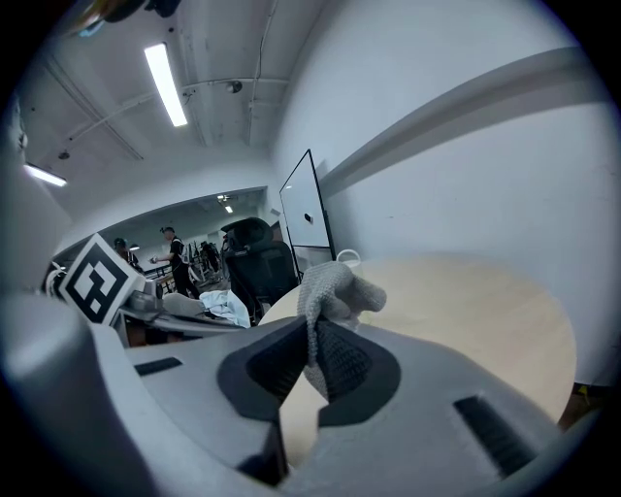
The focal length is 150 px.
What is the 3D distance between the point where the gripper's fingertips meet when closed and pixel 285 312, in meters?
0.458

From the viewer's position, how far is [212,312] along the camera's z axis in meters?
1.042

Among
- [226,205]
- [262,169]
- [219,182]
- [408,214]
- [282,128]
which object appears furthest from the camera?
[226,205]

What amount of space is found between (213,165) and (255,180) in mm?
954

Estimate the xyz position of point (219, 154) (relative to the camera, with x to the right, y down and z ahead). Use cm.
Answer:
(-195.1, -192.2, 251.6)

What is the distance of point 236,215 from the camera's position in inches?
165.98

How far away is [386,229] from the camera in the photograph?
0.993 metres

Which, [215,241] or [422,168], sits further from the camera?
[215,241]

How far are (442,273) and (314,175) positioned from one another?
1.130 meters

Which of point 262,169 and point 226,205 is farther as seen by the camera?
point 226,205

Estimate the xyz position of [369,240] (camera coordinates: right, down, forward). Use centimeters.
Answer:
(48.7, -4.2, 118.7)

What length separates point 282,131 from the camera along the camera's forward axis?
1.934 meters

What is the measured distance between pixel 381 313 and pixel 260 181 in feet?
10.709

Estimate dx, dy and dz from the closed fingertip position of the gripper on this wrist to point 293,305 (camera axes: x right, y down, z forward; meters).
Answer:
(-0.065, 0.186, 0.447)

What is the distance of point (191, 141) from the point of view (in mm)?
2204

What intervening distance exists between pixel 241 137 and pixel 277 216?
2030 millimetres

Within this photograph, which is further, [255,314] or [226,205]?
[226,205]

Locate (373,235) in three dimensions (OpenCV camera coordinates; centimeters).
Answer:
(49.9, -8.0, 113.3)

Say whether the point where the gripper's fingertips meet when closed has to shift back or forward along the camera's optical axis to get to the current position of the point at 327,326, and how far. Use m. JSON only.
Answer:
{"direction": "back", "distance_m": 0.018}

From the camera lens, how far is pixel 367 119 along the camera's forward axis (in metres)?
0.695

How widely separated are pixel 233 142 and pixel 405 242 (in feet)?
12.111

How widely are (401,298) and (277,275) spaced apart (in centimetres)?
61.4

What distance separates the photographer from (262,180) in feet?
9.601

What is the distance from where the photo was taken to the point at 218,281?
4376mm

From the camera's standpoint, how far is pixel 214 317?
3.563ft

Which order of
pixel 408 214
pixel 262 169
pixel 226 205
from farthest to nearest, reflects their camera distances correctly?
pixel 226 205, pixel 262 169, pixel 408 214

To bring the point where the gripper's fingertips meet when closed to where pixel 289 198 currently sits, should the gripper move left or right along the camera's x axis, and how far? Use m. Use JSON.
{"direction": "left", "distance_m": 0.287}
